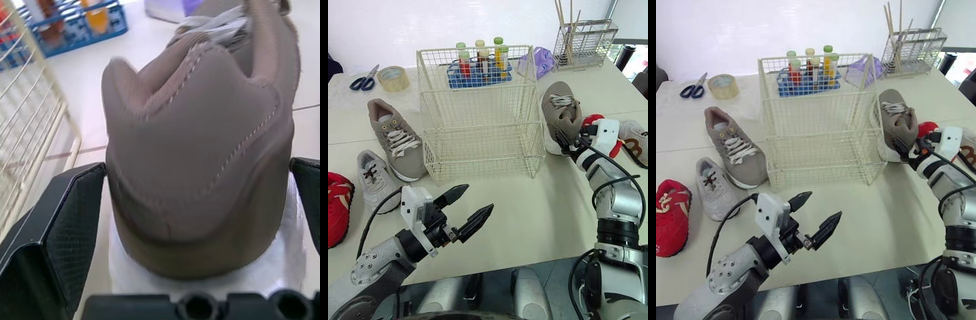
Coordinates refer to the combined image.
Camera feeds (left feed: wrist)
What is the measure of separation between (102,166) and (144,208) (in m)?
0.027

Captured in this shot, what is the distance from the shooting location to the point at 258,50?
9.7 centimetres

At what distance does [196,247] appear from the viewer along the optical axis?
88 millimetres

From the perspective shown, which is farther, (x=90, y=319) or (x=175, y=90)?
(x=175, y=90)

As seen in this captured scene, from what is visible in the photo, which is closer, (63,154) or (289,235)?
(289,235)

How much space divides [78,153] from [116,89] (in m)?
0.161

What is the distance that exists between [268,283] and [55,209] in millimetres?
67

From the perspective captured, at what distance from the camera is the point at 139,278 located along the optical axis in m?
0.101

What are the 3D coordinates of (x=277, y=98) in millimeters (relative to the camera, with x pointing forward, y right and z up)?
(84, 34, 18)

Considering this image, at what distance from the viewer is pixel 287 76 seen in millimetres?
92

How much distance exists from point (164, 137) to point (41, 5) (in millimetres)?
423

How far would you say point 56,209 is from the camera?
7.0 cm

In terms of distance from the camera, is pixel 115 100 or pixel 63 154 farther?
pixel 63 154

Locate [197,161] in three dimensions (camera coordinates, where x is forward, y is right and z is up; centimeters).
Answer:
(7.6, 1.0, 0.0)

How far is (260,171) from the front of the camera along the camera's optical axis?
7.9 centimetres

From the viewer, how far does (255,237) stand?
0.088 metres

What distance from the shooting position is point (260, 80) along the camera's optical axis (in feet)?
0.281

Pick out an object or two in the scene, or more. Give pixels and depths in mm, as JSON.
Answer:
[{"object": "large taupe sneaker", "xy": [209, 111], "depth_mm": 78}]
